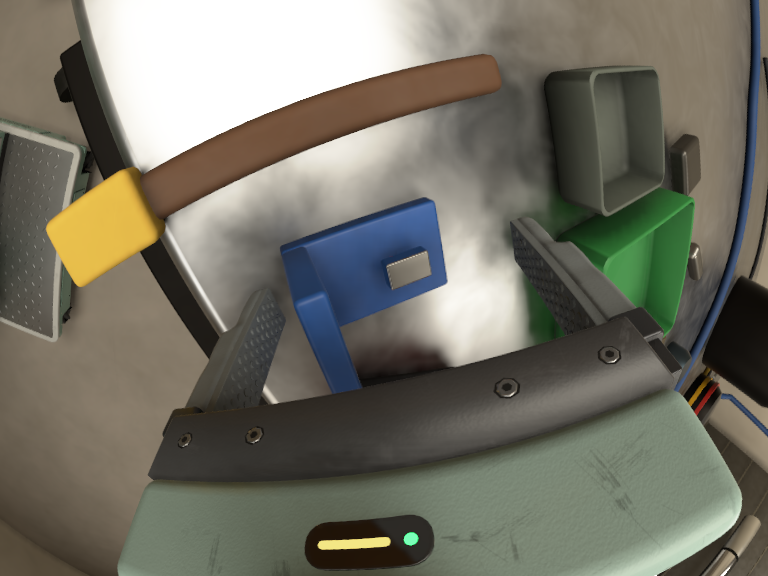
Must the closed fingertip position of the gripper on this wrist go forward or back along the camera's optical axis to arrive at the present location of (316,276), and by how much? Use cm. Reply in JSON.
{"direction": "back", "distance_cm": 3.0}

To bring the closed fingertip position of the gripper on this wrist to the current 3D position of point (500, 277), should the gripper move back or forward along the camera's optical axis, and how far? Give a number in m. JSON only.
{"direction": "forward", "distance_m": 0.069}

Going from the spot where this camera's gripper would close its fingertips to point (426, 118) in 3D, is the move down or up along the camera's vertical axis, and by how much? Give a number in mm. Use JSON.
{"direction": "up", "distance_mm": 79}

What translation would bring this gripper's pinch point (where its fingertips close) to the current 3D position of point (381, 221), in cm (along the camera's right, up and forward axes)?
(-0.4, 2.5, 1.1)

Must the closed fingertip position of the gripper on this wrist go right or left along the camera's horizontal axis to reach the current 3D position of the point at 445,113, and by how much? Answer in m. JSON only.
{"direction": "right", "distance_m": 0.029}

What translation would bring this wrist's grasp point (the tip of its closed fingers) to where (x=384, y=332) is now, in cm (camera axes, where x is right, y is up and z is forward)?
(-0.3, -3.3, 5.4)

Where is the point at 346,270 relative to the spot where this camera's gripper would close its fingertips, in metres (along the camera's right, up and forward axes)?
(-0.021, 0.002, 0.015)

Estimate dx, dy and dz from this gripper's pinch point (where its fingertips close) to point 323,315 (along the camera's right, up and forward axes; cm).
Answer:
(-2.3, -1.6, -3.8)

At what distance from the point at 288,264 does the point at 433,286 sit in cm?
8.4

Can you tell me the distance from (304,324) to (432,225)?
0.091 metres

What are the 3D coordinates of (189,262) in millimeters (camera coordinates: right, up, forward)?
(-94, 12, 150)

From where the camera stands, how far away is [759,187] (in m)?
0.431

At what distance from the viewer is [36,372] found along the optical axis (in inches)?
32.12

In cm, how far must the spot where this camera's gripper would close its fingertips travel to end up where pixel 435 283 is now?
4.5

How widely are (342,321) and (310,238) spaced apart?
0.047 m

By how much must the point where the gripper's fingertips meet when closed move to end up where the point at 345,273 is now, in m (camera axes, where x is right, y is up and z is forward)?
(-0.022, 0.000, 0.016)

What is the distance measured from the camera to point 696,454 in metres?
0.032

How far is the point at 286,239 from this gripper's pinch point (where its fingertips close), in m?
0.054

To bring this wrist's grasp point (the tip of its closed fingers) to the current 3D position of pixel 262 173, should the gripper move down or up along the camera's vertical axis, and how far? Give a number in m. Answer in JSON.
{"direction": "up", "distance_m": 0.046}

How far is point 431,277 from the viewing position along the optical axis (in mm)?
187
